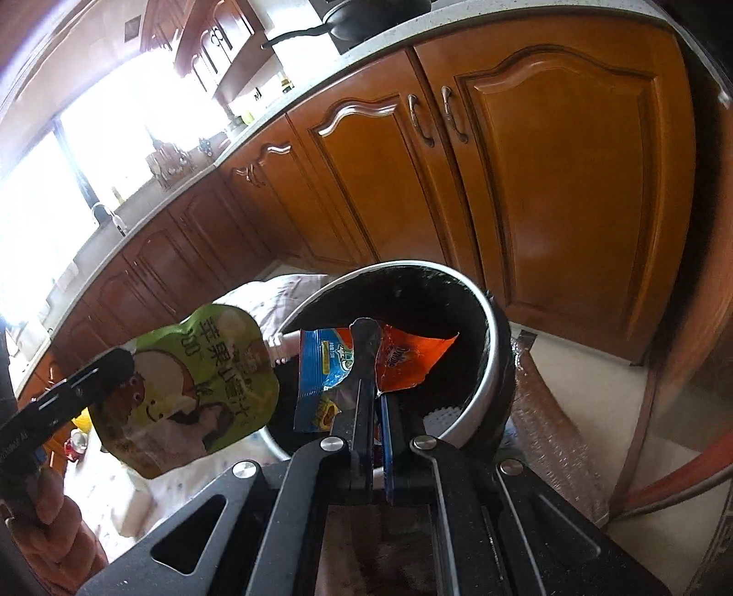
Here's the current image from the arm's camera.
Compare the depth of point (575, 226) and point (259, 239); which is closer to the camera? point (575, 226)
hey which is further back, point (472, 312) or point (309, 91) point (309, 91)
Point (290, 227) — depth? 119.3 centimeters
